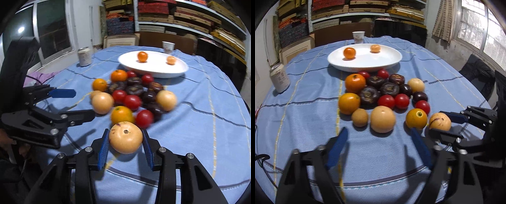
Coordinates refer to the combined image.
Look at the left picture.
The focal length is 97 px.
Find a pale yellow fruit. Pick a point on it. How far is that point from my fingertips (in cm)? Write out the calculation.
Where the fingertips would meet: at (126, 133), depth ≈ 12.9 cm
Pale yellow fruit: at (125, 137), depth ≈ 10.1 cm
Forward = object depth - fingertip depth = 10.1 - 12.9 = -2.8 cm
Right of the fingertips ≈ -0.1 cm
Down from the fingertips ≈ -0.4 cm
Total distance = √(forward² + right² + down²) = √((-2.8)² + (-0.1)² + (-0.4)²) = 2.8 cm
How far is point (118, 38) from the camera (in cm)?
129.8
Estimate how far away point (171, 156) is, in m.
0.06
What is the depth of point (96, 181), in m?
0.09
